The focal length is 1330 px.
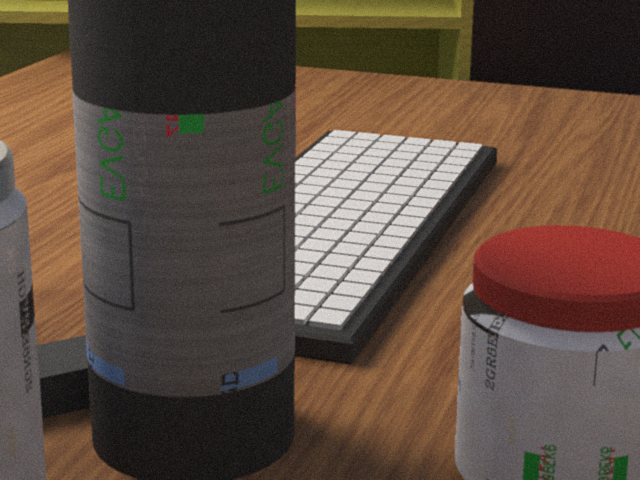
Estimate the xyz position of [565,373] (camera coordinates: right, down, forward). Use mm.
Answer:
(90, 49, 490)

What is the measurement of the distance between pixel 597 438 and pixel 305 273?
25.2 centimetres

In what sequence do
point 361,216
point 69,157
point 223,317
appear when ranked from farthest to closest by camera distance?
point 69,157, point 361,216, point 223,317

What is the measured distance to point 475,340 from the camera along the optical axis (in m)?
0.513

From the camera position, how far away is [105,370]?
0.539 meters

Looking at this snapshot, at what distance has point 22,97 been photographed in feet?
3.741

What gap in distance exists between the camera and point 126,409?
1.763ft

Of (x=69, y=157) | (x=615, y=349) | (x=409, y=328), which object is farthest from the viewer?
(x=69, y=157)

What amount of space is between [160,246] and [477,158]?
46.3cm

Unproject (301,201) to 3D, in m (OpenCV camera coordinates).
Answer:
(-0.012, -0.024, 0.831)

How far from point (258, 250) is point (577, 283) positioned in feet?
0.403

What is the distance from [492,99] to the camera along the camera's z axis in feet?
3.772

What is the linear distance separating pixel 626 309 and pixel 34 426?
0.727 feet

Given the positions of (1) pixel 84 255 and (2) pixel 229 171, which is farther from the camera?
(1) pixel 84 255

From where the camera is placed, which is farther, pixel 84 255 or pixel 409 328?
pixel 409 328

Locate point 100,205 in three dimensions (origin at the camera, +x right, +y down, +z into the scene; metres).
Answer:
(-0.085, -0.013, 0.514)

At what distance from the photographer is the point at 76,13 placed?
497 mm

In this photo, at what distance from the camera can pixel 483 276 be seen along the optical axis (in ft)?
1.667

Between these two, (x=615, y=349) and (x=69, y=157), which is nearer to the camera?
(x=615, y=349)

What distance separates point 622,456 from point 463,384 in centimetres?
6.7

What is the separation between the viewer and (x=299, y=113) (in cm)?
109.9

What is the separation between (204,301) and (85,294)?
0.058 meters

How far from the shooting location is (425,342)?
0.675 meters
